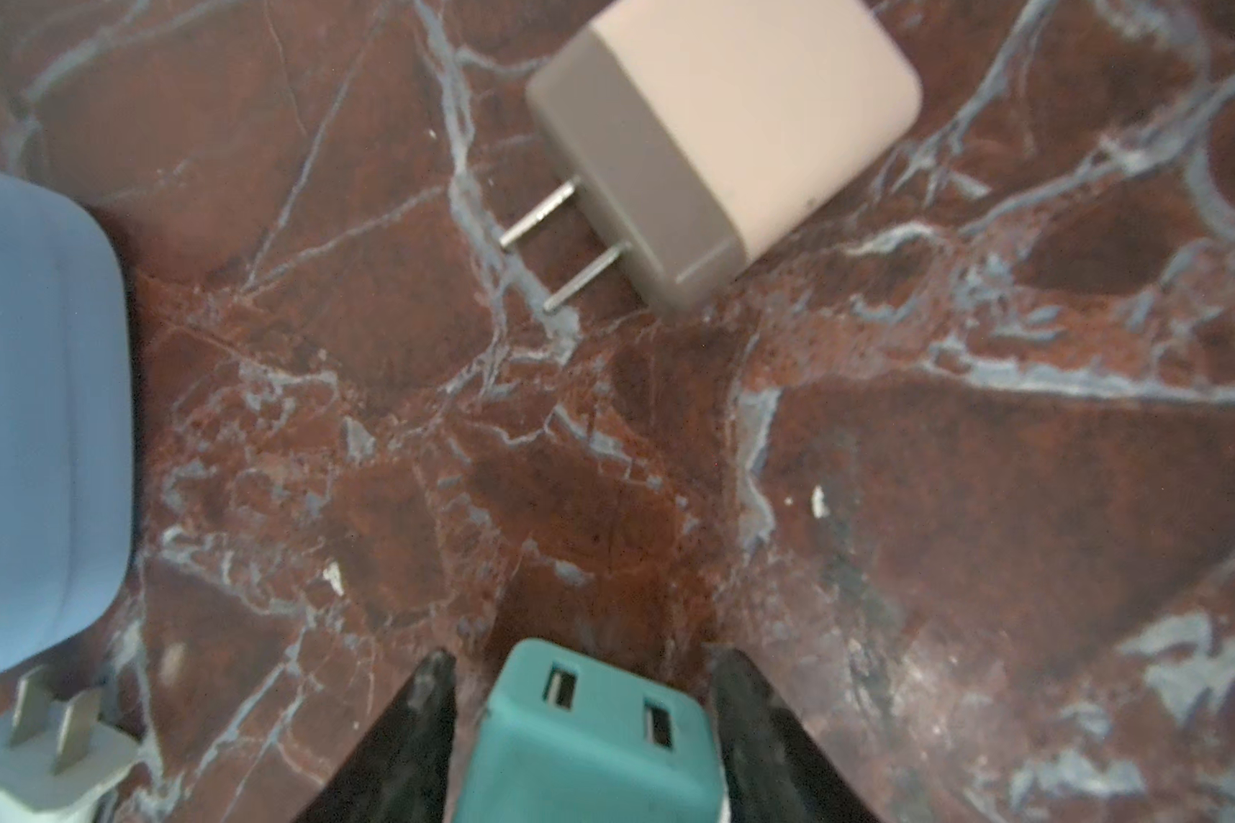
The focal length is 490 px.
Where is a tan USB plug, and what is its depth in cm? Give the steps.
Location: (733, 90)
Edges: (594, 18), (775, 242)
Span in pixels = sqrt((775 - 594)**2 + (242 - 18)**2) = 288 px
Actual span ~ 4.1 cm
Depth = focal length * actual span / span in pixels = 490 * 4.1 / 288 = 7.0 cm
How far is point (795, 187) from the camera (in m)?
0.07
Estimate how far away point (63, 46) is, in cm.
11.2
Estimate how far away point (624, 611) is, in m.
0.10
